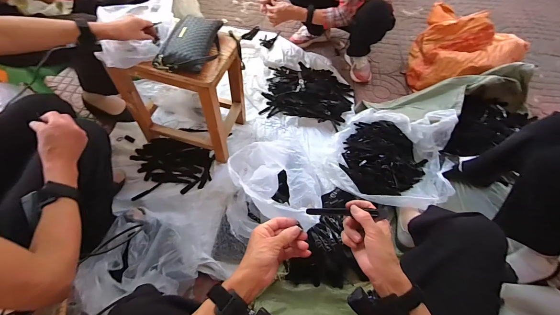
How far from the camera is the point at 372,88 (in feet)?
4.022

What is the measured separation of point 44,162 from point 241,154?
465 millimetres

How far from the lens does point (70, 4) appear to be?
844 mm

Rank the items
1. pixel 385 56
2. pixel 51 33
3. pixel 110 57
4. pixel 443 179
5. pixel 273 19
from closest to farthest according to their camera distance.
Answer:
pixel 51 33
pixel 110 57
pixel 443 179
pixel 273 19
pixel 385 56

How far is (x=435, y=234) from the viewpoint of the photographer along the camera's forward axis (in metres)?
0.513

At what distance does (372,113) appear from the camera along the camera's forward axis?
970 millimetres

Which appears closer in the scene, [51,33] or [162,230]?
[51,33]

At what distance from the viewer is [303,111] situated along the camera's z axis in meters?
1.051

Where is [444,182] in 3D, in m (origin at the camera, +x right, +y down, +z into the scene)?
(0.533, 0.080, 0.874)

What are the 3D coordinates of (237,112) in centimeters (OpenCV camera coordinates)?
(-15.3, -16.0, 96.7)

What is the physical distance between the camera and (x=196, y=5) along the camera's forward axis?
1.287 m

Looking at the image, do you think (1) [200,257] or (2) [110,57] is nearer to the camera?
(2) [110,57]

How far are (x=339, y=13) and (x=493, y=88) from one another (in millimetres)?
715

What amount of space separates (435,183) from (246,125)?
0.702 meters

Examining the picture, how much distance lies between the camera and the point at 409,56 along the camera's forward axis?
1.246m

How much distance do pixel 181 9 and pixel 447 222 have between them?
129.4cm

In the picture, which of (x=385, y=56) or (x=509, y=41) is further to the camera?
(x=385, y=56)

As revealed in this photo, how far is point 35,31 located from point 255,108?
2.298ft

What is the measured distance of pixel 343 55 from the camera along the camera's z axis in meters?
1.321

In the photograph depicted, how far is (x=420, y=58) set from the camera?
1181 mm

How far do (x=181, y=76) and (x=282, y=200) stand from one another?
468 mm

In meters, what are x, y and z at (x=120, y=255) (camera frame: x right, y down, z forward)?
(-0.418, 0.257, 0.709)

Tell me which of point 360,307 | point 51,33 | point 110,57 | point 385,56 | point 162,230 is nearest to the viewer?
point 360,307
